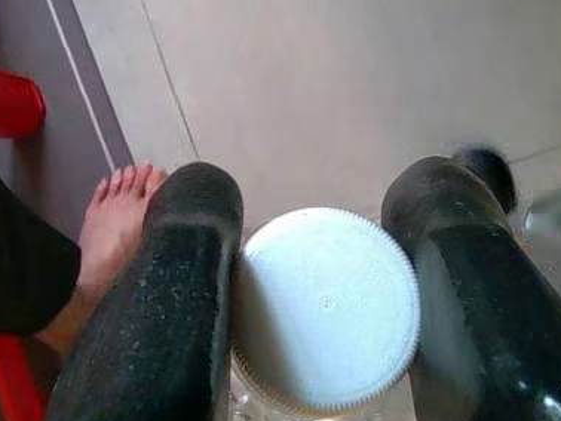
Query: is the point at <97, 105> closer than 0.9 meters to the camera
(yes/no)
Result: yes
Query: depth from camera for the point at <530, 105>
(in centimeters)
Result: 59.2 centimeters
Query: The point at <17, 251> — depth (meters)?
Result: 0.432 meters
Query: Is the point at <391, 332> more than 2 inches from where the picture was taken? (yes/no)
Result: yes
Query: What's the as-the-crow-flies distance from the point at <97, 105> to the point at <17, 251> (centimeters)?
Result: 33.0 centimeters
